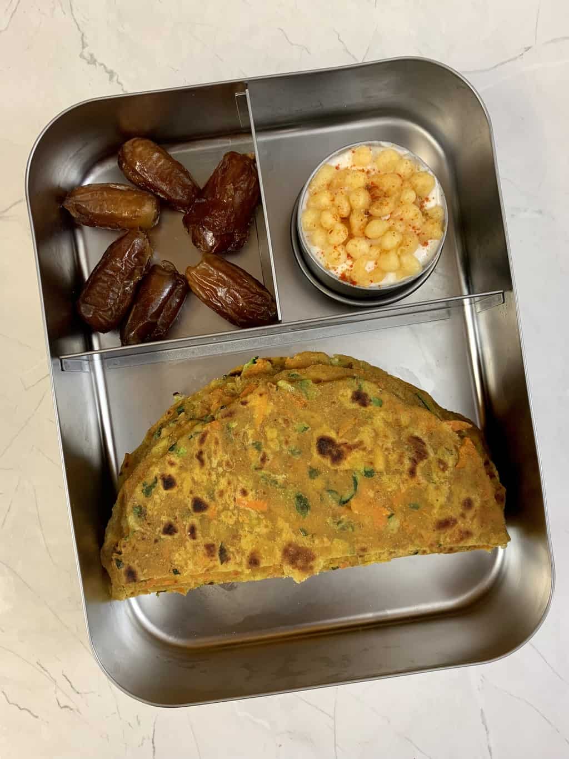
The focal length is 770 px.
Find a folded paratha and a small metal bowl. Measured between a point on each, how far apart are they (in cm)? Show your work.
Folded paratha: at (299, 480), depth ≈ 27.9 cm
Small metal bowl: at (328, 276), depth ≈ 28.6 cm
Offset in the image plane ≈ 7.6 cm
Depth offset = 28.6 − 27.9 = 0.7 cm
Total distance = √(offset in the image plane² + depth offset²) = √(7.6² + 0.7²) = 7.6 cm
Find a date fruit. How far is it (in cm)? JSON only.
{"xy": [224, 206], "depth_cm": 29.6}
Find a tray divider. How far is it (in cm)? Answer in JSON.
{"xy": [280, 333], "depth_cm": 29.2}
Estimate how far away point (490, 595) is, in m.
0.31
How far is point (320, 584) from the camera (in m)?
0.31
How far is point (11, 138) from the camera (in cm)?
31.4
